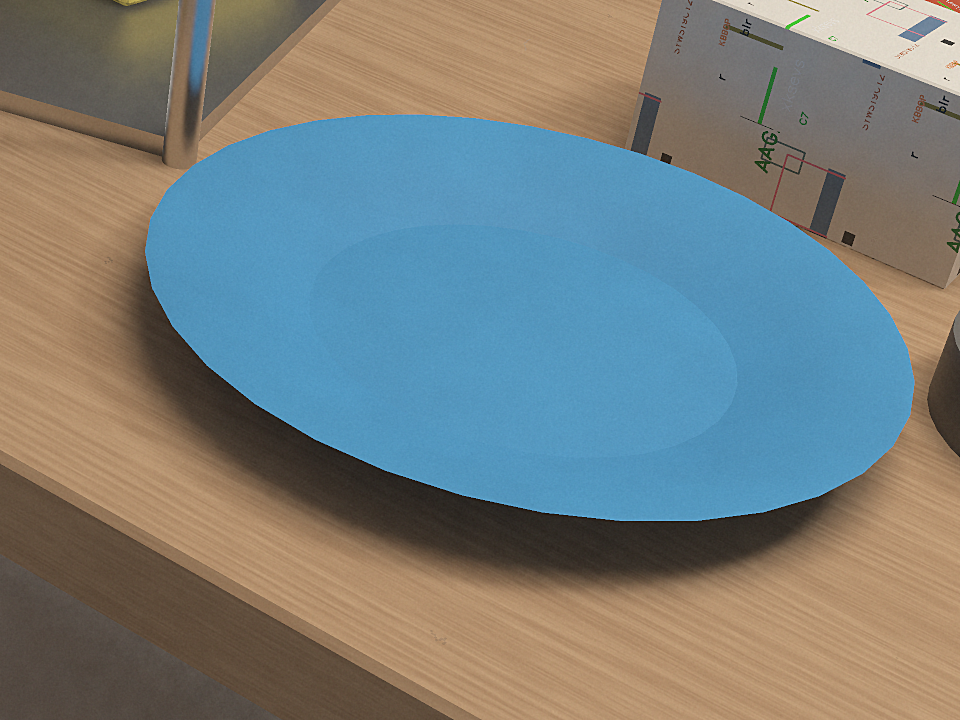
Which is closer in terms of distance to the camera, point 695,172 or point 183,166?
point 183,166

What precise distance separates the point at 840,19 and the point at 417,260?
0.177 metres

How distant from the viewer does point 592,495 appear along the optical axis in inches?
17.08

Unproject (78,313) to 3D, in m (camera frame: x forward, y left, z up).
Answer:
(0.488, 0.107, 0.012)

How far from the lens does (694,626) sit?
42.4 centimetres

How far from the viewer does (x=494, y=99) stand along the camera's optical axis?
0.663 meters

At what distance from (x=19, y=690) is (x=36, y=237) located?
93.3cm

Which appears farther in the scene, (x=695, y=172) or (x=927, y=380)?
(x=695, y=172)

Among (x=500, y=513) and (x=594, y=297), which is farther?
(x=594, y=297)

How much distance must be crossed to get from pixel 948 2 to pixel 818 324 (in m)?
0.347

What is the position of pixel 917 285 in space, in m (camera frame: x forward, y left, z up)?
(0.598, -0.143, 0.024)

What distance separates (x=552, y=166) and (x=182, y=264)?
0.149 metres

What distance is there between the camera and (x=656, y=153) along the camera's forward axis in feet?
2.091

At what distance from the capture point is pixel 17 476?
0.428 metres

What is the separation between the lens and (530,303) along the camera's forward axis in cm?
53.1

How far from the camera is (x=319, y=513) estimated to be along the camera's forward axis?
433 millimetres

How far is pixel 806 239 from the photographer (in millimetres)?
567
